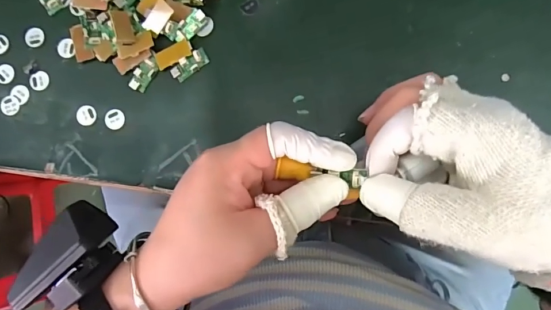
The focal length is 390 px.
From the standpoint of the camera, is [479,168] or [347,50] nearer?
[479,168]

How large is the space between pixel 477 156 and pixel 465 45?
15.6 cm

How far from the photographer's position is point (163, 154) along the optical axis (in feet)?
1.024

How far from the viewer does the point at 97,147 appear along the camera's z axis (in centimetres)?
31.7

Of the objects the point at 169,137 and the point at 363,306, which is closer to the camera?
the point at 363,306

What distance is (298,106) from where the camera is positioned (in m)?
0.314

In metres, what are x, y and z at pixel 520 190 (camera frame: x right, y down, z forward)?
(0.115, 0.017, 0.188)

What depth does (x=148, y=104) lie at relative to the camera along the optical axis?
31.8 centimetres

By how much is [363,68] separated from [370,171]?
0.423ft

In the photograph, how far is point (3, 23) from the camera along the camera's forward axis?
0.334 metres

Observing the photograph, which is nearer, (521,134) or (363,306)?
(521,134)

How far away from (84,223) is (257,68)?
0.575 ft

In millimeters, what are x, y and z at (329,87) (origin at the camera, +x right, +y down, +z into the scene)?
(44, -54, 314)

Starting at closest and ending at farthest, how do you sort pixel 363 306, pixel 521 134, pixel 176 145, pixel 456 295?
1. pixel 521 134
2. pixel 363 306
3. pixel 176 145
4. pixel 456 295

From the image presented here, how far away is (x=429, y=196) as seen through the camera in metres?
0.194

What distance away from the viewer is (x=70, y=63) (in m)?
0.326

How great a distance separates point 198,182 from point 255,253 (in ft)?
0.160

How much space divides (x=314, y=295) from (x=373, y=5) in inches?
9.19

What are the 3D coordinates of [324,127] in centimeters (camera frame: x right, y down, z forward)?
(3.8, -2.1, 30.9)

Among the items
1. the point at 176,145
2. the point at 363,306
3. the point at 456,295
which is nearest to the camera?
the point at 363,306

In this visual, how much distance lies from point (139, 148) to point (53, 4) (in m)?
0.151

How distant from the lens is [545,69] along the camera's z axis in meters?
0.311

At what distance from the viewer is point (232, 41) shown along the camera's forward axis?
1.028 feet
